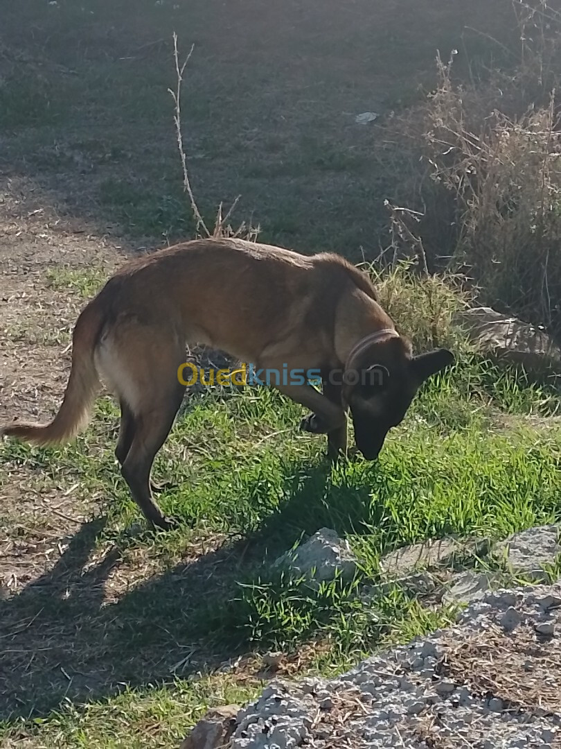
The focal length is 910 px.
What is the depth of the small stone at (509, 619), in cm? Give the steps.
Endpoints: (502, 628), (518, 612)
True size ≈ 7.7 cm
Size in pixels = √((518 - 502)² + (628 - 612)²) = 23 px
Depth = focal length · true size / size in pixels = 910 · 7.7 / 23 = 304.7 cm
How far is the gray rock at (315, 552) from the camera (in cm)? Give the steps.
Endpoints: (272, 566), (356, 566)
True size ≈ 35.5 cm
Size in pixels = 356 - 272 = 84 px
Depth = focal length · true size / size in pixels = 910 · 35.5 / 84 = 384.6 cm
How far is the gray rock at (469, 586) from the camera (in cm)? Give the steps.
Endpoints: (441, 599), (495, 574)
True size ≈ 22.8 cm
Size in pixels = √((495 - 441)² + (599 - 574)²) = 60 px
Depth = focal length · true size / size in pixels = 910 · 22.8 / 60 = 345.8 cm
